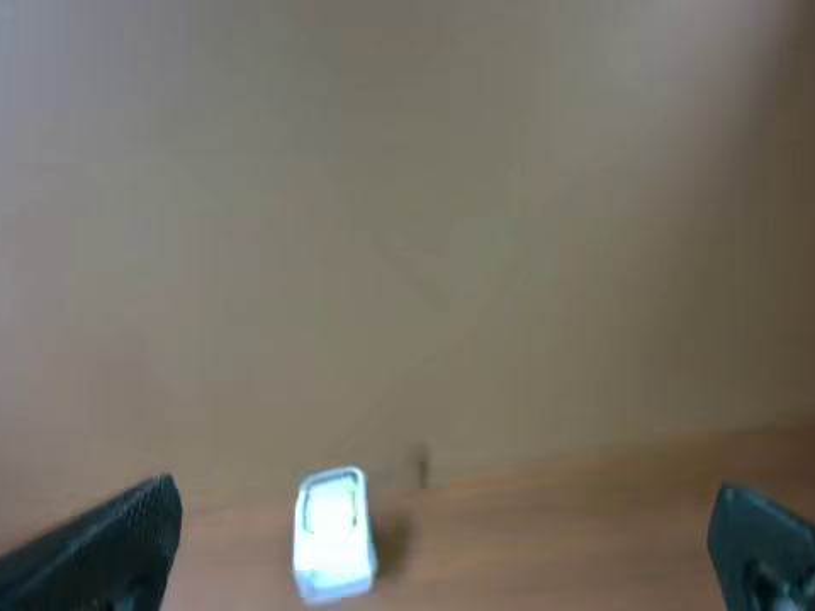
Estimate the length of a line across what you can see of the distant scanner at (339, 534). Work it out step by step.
Actual span ≈ 10.2 cm
Edge pixels: (292, 540), (373, 531)
Span in the image = √((373 − 292)² + (540 − 531)²) = 81 px
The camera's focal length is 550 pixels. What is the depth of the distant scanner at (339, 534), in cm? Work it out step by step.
Depth = focal length × actual span ÷ span in the image = 550 × 10.2 ÷ 81 = 69.3 cm
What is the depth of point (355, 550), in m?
0.652
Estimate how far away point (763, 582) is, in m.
0.080
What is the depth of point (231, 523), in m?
0.833
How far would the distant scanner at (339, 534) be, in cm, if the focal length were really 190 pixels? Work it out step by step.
Depth = focal length × actual span ÷ span in the image = 190 × 10.2 ÷ 81 = 23.9 cm
